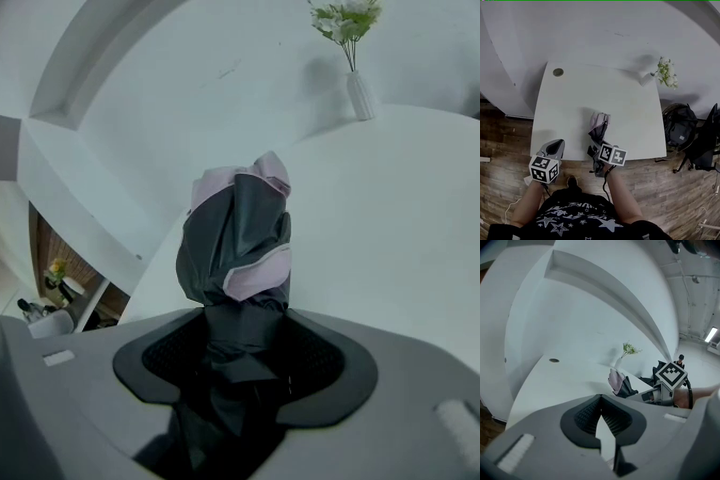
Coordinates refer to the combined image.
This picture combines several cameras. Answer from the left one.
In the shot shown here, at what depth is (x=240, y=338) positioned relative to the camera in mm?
90

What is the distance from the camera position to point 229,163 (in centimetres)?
49.7

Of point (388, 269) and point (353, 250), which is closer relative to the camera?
point (388, 269)

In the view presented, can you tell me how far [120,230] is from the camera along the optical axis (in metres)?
0.53

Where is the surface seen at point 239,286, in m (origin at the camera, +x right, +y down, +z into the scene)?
(0.000, 0.028, 0.096)

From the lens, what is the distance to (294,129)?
405 mm

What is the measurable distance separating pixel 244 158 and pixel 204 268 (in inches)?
18.68

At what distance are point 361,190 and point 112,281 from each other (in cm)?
108.6

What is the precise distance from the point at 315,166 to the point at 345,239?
19.0 centimetres

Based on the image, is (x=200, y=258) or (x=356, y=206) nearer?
(x=200, y=258)

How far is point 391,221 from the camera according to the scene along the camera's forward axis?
118mm

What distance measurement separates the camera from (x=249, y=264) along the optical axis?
9.9 centimetres

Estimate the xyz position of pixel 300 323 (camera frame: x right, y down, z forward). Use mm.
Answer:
(36, 50, 88)

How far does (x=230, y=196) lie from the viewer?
107mm

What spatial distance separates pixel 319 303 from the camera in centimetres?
11.7

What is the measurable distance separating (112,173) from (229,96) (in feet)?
1.78

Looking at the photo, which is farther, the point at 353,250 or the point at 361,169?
the point at 361,169

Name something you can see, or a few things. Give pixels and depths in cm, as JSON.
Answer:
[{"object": "umbrella", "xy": [236, 243], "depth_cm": 10.0}]
